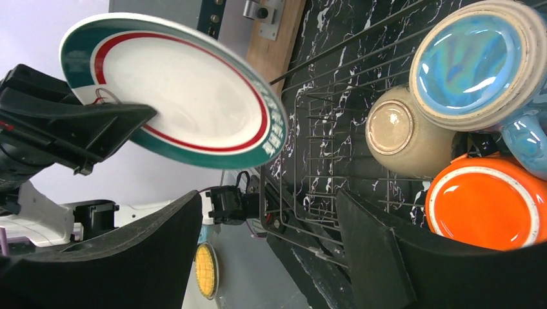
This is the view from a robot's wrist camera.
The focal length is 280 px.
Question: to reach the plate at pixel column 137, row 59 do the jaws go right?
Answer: no

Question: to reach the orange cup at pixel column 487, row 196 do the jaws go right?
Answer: yes

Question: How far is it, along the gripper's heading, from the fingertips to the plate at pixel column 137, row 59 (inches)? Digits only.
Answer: 5

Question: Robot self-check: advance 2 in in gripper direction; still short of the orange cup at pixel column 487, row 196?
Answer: no

